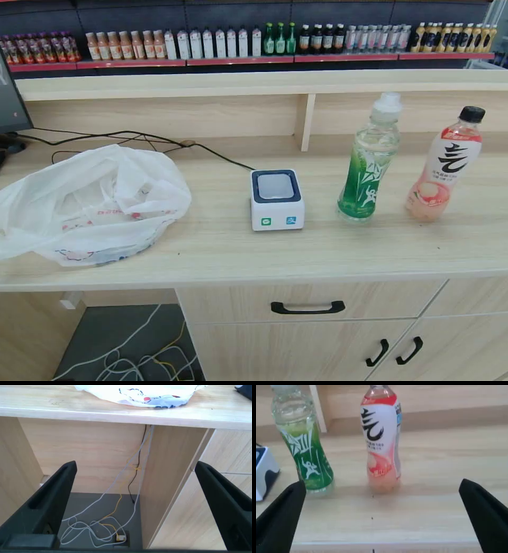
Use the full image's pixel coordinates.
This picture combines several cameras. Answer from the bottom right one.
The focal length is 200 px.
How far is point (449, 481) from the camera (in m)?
0.401
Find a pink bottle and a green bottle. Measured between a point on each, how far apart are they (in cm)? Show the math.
Pink bottle: pixel (381, 442), depth ≈ 31.5 cm
Green bottle: pixel (302, 445), depth ≈ 32.8 cm
Offset in the image plane ≈ 13.0 cm
Depth offset = 32.8 − 31.5 = 1.3 cm
Distance = √(offset in the image plane² + depth offset²) = √(13.0² + 1.3²) = 13.1 cm
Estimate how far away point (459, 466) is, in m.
0.434
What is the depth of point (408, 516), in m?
0.351
